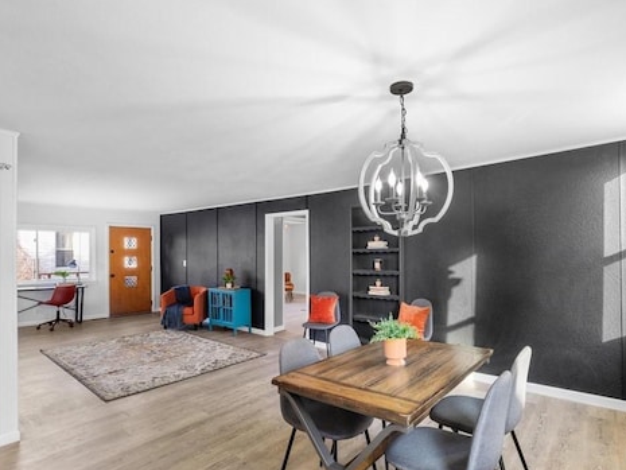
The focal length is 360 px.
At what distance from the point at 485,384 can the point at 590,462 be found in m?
1.52

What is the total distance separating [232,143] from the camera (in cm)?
331

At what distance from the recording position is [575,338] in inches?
131

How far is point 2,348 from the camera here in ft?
8.85

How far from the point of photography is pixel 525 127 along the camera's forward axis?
9.51 ft

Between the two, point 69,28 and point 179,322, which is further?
point 179,322

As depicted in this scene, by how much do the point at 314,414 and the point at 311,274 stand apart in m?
3.53

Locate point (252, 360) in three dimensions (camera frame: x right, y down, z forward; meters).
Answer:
(-0.81, 1.70, 4.81)

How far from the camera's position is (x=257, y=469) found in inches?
91.3

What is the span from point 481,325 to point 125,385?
3.87 metres

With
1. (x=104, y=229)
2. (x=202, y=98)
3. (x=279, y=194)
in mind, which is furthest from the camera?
(x=104, y=229)

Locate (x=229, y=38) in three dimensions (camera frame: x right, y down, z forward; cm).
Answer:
(-38, -90, 172)

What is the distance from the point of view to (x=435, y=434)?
183 cm

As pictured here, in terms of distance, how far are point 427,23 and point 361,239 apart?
378 cm

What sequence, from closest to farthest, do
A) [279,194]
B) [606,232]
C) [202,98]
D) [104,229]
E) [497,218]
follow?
1. [202,98]
2. [606,232]
3. [497,218]
4. [279,194]
5. [104,229]

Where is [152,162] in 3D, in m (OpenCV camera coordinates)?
(-1.71, -0.77, 3.96)

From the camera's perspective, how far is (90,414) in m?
3.16

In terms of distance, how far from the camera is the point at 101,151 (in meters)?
3.56

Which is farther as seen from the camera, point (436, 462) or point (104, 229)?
point (104, 229)

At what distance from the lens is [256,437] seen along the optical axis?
275 cm

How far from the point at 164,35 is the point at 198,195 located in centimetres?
461

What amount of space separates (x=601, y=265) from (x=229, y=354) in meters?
4.43

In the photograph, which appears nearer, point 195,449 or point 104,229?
point 195,449
